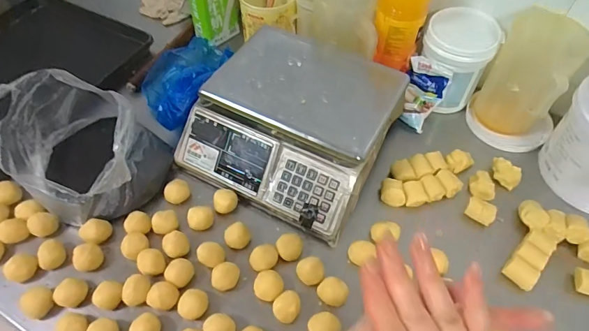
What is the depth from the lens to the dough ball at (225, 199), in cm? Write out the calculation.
Edges: (224, 188), (224, 214)
True span across the line of sight ~ 4.6 cm
Span in the image = 214 - 188 = 26 px
Focal length ~ 400 px
Distance = focal length * true span / span in the image = 400 * 4.6 / 26 = 70.8 cm
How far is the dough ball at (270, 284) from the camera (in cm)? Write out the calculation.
Edges: (268, 269), (268, 302)
True span across the line of sight ~ 4.9 cm
Span in the image = 302 - 269 = 33 px
Distance = focal length * true span / span in the image = 400 * 4.9 / 33 = 59.4 cm
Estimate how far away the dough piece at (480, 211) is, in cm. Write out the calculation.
Edges: (467, 205), (495, 218)
True span across the line of sight ~ 5.5 cm
Span in the image = sqrt((495 - 467)**2 + (218 - 205)**2) = 31 px
Distance = focal length * true span / span in the image = 400 * 5.5 / 31 = 71.0 cm
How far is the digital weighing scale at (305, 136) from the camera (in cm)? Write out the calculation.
Edges: (203, 83), (372, 167)
True span across the line of sight ~ 34.2 cm
Span in the image = sqrt((372 - 203)**2 + (167 - 83)**2) = 189 px
Distance = focal length * true span / span in the image = 400 * 34.2 / 189 = 72.4 cm
